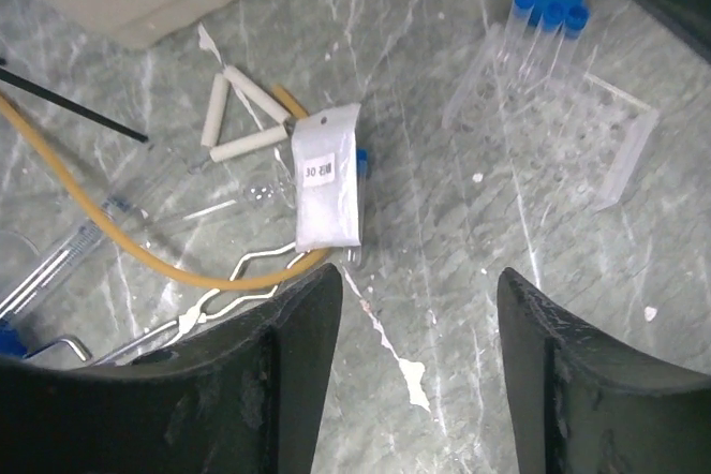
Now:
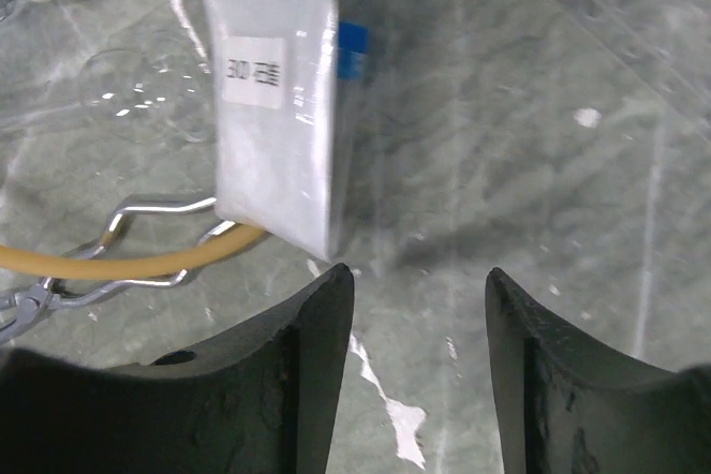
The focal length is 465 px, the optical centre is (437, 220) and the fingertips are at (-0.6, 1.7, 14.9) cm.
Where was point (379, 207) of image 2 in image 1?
[381, 238]
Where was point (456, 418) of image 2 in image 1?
[443, 367]
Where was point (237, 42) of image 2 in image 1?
[310, 160]
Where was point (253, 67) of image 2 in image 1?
[318, 168]
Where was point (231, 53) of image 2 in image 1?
[307, 165]
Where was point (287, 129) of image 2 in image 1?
[336, 191]
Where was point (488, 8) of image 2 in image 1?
[420, 137]
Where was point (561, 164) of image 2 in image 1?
[470, 202]
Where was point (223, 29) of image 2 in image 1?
[302, 158]
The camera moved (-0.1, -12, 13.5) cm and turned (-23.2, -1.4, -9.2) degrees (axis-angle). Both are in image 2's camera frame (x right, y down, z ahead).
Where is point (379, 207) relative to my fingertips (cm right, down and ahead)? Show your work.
In image 1: (381, 238)
Lens distortion: small
With the camera's turn undone = (381, 238) rotated by (23.2, 1.4, 9.2) degrees = (403, 33)
Shift in y = 33 − 207 = -174 px
Pixels from centre = 33 − 220 = -187 px
Depth = (focal length × move down − pixels from centre × move ahead) / shift = (465 × (-12) − (-187) × 13.5) / (-174) = (-5580 − (-2524.5)) / (-174) = -3055.5 / (-174) = 17.6 cm
Right of the camera = (x − centre x) × depth / focal length = (379 − 437) × 17.6 / 465 = -2.2 cm
Down from the camera = (y − centre y) × depth / focal length = (207 − 220) × 17.6 / 465 = -0.5 cm
From the fingertips = (right, down, depth) − fingertips = (-2.2, -0.5, 17.6) − (-0.6, 1.7, 14.9) = (-1.6, -2.2, 2.7) cm
Between the fingers? no
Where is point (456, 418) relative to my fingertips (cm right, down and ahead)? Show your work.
In image 1: (443, 367)
Lens distortion: small
With the camera's turn undone = (443, 367) rotated by (23.2, 1.4, 9.2) degrees = (446, 175)
Shift in y = 175 − 418 = -243 px
Pixels from centre = 175 − 220 = -45 px
Depth = (focal length × move down − pixels from centre × move ahead) / shift = (465 × (-12) − (-45) × 13.5) / (-243) = (-5580 − (-607.5)) / (-243) = -4972.5 / (-243) = 20.5 cm
Right of the camera = (x − centre x) × depth / focal length = (456 − 437) × 20.5 / 465 = 0.8 cm
Down from the camera = (y − centre y) × depth / focal length = (418 − 220) × 20.5 / 465 = 8.7 cm
From the fingertips = (right, down, depth) − fingertips = (0.8, 8.7, 20.5) − (-0.6, 1.7, 14.9) = (1.4, 7.0, 5.6) cm
Between the fingers? no
